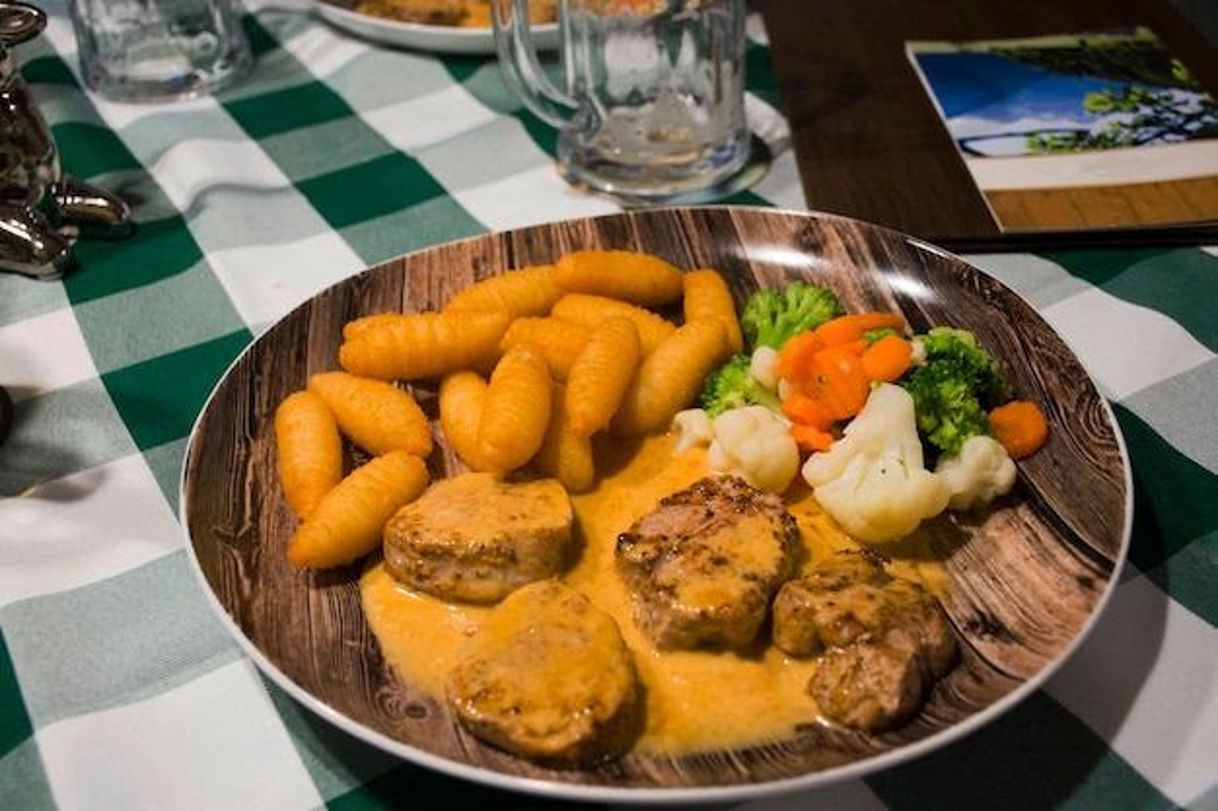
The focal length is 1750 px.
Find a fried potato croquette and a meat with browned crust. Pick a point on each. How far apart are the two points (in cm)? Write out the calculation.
Fried potato croquette: at (425, 345), depth ≈ 61.2 cm
Meat with browned crust: at (547, 679), depth ≈ 48.9 cm
Offset in the image plane ≈ 10.9 cm
Depth offset = 61.2 − 48.9 = 12.3 cm
Straight-line distance = √(offset in the image plane² + depth offset²) = √(10.9² + 12.3²) = 16.4 cm
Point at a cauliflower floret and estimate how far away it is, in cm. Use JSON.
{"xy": [878, 471], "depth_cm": 55.8}
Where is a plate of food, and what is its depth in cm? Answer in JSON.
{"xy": [656, 502], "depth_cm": 59.0}
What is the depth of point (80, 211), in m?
0.79
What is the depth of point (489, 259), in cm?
68.0
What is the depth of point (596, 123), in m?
0.80
